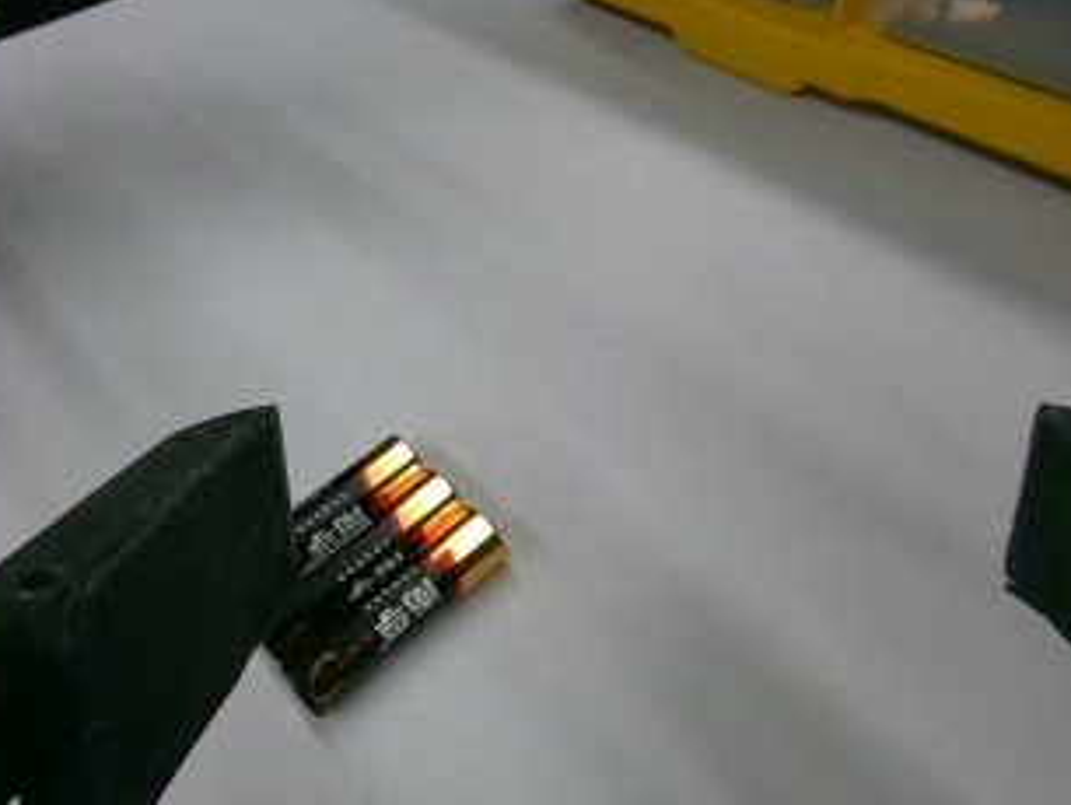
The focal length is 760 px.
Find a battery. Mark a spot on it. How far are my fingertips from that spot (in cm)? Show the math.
Where the fingertips would meet: at (639, 428), depth ≈ 11.2 cm
Battery: at (463, 554), depth ≈ 16.3 cm
Ahead = object depth - fingertip depth = 16.3 - 11.2 = 5.1 cm
Right of the fingertips ≈ -3.4 cm
Down from the fingertips ≈ 3.0 cm
Straight-line distance = sqrt(ahead^2 + right^2 + down^2) = sqrt(5.1^2 + (-3.4)^2 + 3.0^2) = 6.8 cm
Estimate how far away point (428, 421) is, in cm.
19.5
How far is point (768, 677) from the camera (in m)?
0.147
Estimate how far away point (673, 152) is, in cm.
25.8
